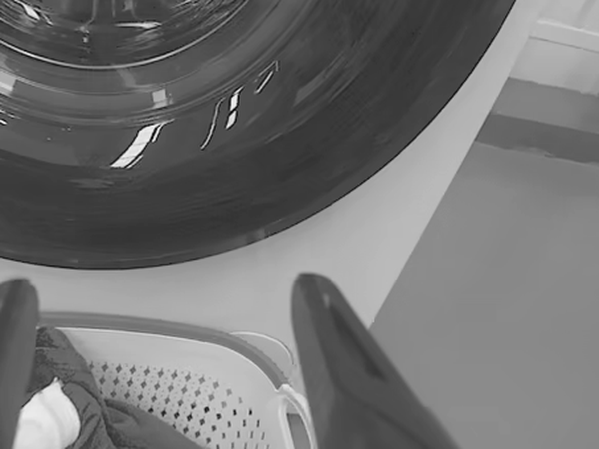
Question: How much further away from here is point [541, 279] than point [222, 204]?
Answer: about 69 cm

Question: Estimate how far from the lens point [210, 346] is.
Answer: about 57 cm

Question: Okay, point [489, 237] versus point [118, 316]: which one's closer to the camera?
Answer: point [118, 316]

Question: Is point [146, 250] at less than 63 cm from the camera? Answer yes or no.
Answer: yes

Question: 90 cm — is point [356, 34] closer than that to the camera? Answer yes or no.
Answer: yes

